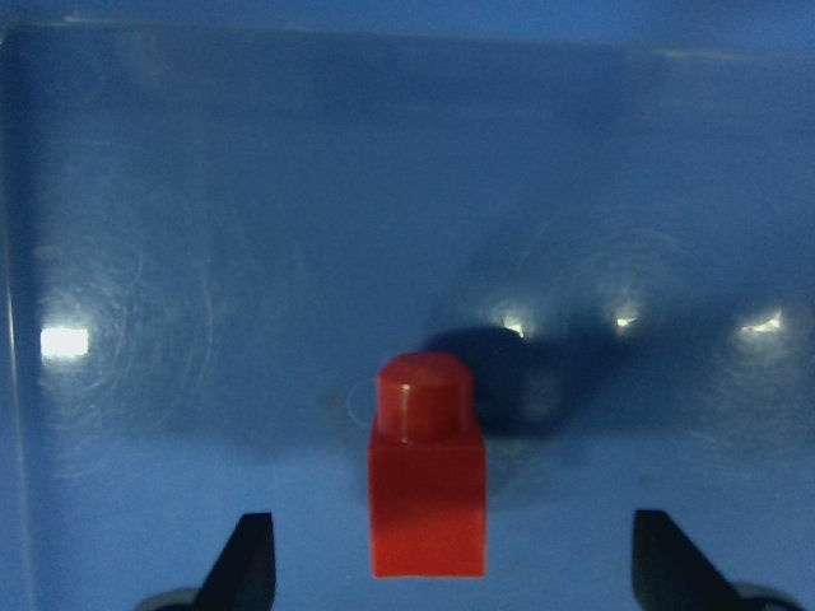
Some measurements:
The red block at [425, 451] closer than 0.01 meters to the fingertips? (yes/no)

no

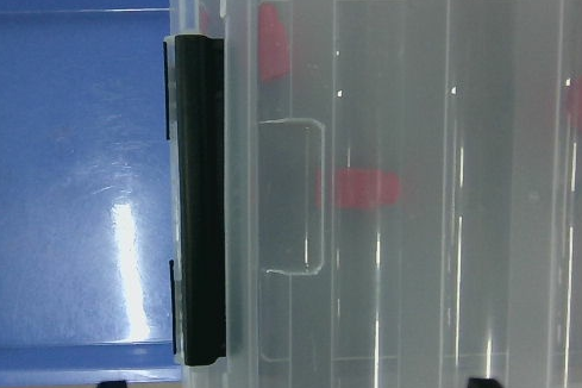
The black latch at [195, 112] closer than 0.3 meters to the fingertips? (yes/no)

yes

